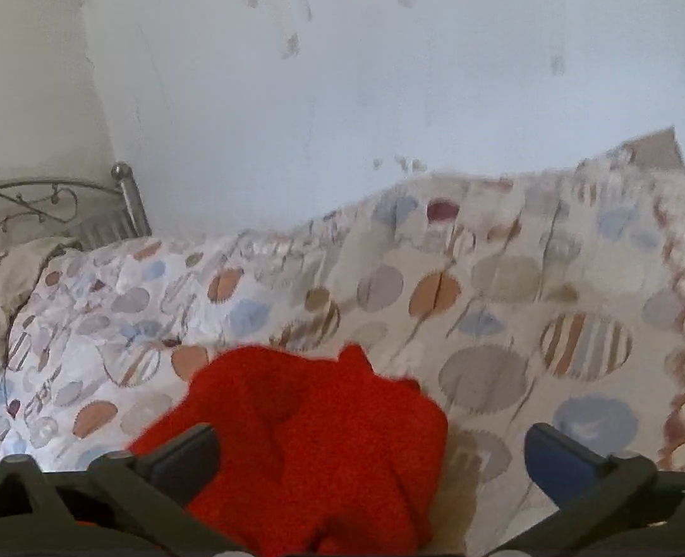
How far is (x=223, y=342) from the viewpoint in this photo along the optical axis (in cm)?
56.7

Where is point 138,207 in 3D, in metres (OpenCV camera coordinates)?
(-0.881, -0.318, 1.898)

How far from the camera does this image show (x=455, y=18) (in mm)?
1194

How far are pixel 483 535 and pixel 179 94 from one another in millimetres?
1818

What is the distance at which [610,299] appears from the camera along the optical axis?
0.380m

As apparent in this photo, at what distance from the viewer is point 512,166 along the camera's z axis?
50.57 inches

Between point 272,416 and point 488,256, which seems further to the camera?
point 488,256

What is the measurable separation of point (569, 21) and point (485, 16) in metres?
0.241

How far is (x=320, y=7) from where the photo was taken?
1338 millimetres

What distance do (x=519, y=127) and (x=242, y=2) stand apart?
1029 mm

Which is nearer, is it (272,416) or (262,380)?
(272,416)

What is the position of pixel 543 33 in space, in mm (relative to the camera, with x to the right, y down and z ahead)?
(543, -698, 1108)

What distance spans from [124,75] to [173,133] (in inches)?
15.65

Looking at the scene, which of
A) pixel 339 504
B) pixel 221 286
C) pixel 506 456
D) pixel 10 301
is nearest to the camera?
pixel 339 504

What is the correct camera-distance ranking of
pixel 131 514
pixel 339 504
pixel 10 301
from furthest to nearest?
1. pixel 10 301
2. pixel 339 504
3. pixel 131 514

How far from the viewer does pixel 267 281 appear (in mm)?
598

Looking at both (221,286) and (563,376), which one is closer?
(563,376)

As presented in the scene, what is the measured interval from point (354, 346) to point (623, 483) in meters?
0.284

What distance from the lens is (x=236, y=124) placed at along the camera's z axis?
160.7 centimetres

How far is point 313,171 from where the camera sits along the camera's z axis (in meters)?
1.552

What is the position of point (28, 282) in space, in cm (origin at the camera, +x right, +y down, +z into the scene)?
(-70.7, -0.5, 89.1)

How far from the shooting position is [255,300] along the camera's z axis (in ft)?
1.927

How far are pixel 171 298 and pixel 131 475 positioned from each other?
66.6 cm
